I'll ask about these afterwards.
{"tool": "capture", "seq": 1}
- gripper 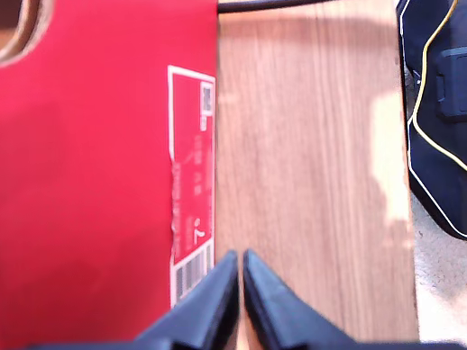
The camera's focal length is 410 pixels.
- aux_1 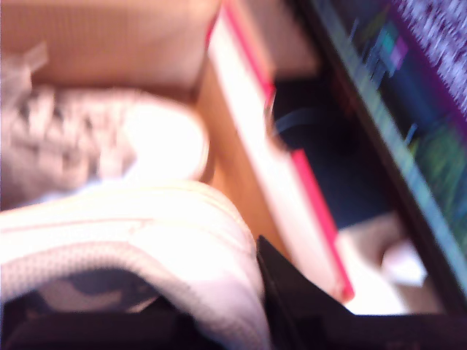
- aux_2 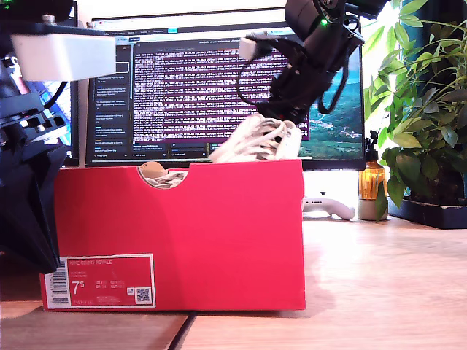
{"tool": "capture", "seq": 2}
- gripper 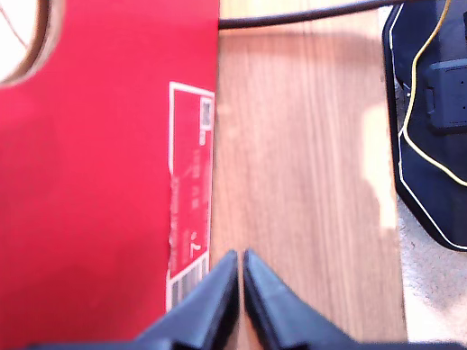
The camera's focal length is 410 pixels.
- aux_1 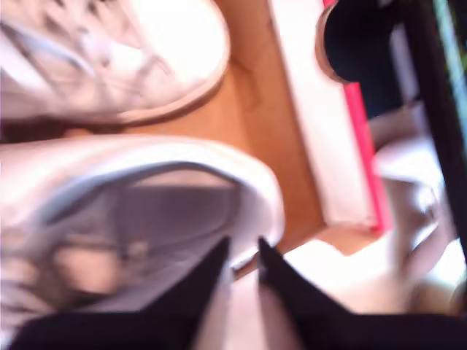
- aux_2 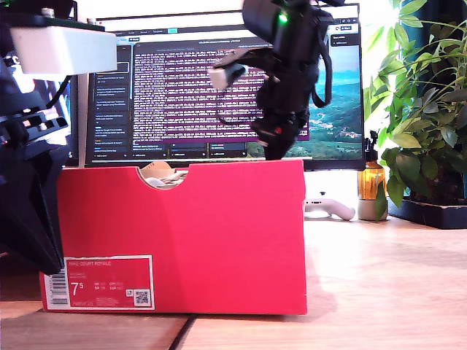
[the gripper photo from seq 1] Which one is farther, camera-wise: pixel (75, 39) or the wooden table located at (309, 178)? the wooden table located at (309, 178)
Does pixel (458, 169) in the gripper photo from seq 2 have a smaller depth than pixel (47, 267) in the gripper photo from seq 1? nope
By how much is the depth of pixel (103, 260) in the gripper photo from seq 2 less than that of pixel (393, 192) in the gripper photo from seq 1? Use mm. 54 millimetres
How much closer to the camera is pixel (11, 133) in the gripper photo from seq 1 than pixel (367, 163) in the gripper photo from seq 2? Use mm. 87 millimetres
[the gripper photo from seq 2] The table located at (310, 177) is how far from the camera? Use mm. roughly 172 millimetres
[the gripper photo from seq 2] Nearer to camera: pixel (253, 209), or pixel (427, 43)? pixel (253, 209)
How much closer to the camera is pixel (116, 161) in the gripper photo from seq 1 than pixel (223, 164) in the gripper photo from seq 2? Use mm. 76 millimetres
